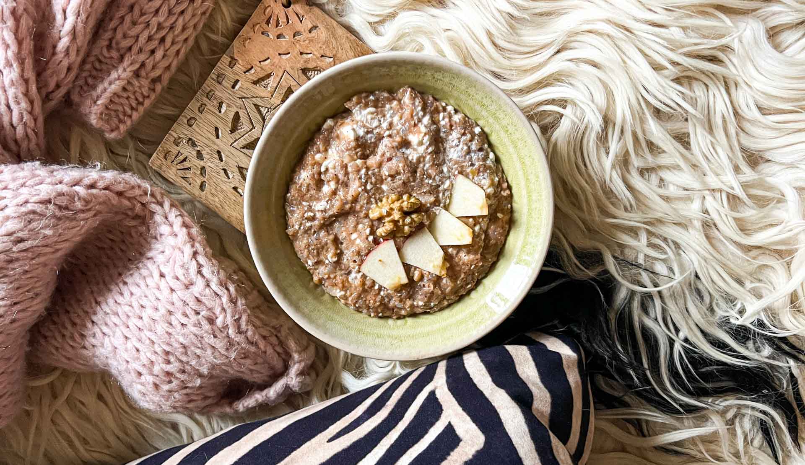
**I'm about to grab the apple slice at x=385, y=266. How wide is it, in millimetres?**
approx. 24 mm

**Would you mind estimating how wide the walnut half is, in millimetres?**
approx. 23 mm

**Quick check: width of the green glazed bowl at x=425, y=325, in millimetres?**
approx. 167 mm

